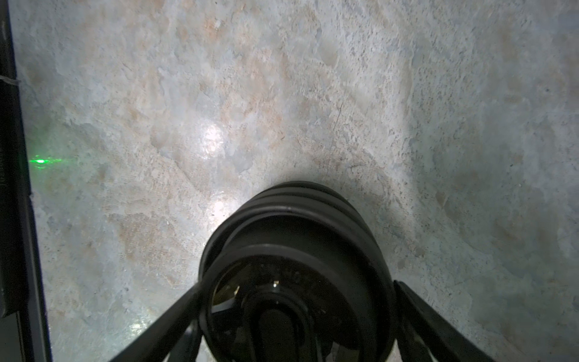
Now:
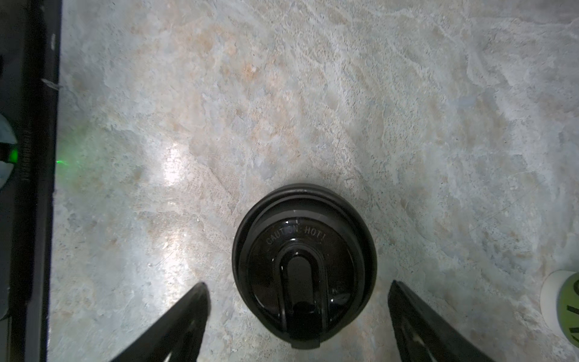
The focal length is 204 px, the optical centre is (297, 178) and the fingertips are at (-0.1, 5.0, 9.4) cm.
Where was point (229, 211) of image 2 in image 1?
[200, 212]
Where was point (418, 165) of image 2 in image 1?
[470, 138]
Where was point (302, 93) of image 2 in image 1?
[284, 48]
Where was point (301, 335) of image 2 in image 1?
out of view
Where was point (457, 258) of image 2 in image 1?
[531, 279]
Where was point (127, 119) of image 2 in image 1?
[84, 111]
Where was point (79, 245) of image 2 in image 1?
[60, 248]
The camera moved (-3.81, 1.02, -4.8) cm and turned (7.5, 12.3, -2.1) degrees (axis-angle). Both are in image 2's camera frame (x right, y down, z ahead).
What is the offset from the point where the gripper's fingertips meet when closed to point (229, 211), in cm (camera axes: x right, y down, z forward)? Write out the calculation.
In image 1: (200, 212)
Lens distortion: small
Corrected for the turn = (200, 212) rotated by (-7.5, -12.3, 2.1) degrees = (132, 242)
Parallax in x = 132 - 229 = -97 px
Pixels from centre = 132 - 297 = -165 px
Depth = (focal length × move right - pixels from centre × move ahead) / parallax = (204 × (-3.81) - (-165) × (-4.8)) / (-97) = (-777.24 - 792) / (-97) = -1569.24 / (-97) = 16.2 cm
Right of the camera = (x - centre x) × depth / focal length = (229 - 297) × 16.2 / 204 = -5.4 cm
Down from the camera = (y - centre y) × depth / focal length = (211 - 178) × 16.2 / 204 = 2.6 cm
Offset = (right, down, depth) - fingertips = (-5.4, 2.6, 16.2) - (-0.1, 5.0, 9.4) = (-5.3, -2.4, 6.8) cm
Is that point where the fingertips would close? no
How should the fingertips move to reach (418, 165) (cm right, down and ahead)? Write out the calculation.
In image 1: (470, 138)
Lens distortion: small
Corrected for the turn = (470, 138) rotated by (-7.5, -12.3, 2.1) degrees = (404, 173)
Parallax in x = 404 - 418 = -14 px
Pixels from centre = 404 - 297 = 107 px
Depth = (focal length × move right - pixels from centre × move ahead) / parallax = (204 × (-3.81) - 107 × (-4.8)) / (-14) = (-777.24 - (-513.6)) / (-14) = -263.64 / (-14) = 18.8 cm
Right of the camera = (x - centre x) × depth / focal length = (418 - 297) × 18.8 / 204 = 11.2 cm
Down from the camera = (y - centre y) × depth / focal length = (165 - 178) × 18.8 / 204 = -1.2 cm
Offset = (right, down, depth) - fingertips = (11.2, -1.2, 18.8) - (-0.1, 5.0, 9.4) = (11.3, -6.2, 9.4) cm
Is that point where the fingertips would close? no
